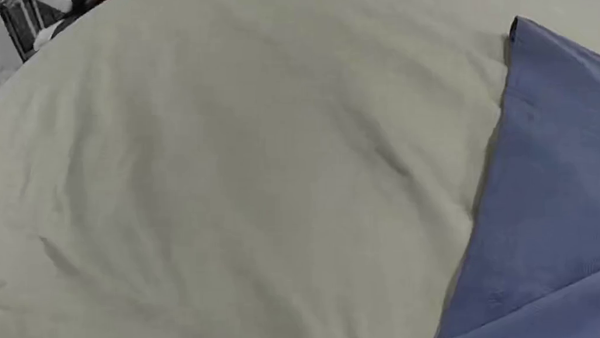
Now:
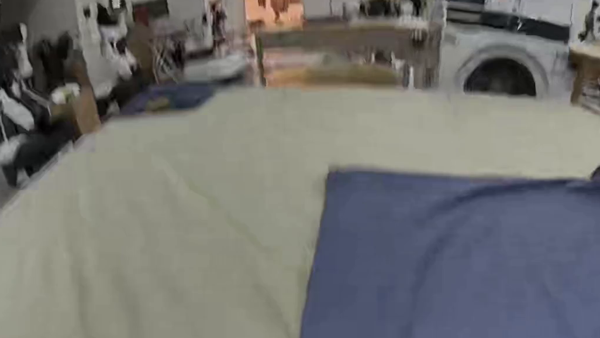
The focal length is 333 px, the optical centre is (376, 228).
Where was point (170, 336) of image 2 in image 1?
[190, 166]
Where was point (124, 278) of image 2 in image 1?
[140, 100]
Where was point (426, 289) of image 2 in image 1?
[580, 142]
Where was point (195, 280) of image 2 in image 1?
[240, 94]
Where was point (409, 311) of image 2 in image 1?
[565, 165]
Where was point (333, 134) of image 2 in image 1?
out of view
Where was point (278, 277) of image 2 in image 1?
[367, 94]
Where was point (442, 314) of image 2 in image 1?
out of view
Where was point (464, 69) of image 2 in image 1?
out of view
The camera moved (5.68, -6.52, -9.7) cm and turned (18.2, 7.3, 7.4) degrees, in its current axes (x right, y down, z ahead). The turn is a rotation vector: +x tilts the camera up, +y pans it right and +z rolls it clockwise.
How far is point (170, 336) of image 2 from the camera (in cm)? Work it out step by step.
In image 1: (190, 166)
Lens distortion: too large to triangulate
Depth ≈ 25.4 cm
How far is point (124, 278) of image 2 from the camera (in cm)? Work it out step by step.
In image 1: (140, 100)
Lens distortion: too large to triangulate
Depth ≈ 30.1 cm
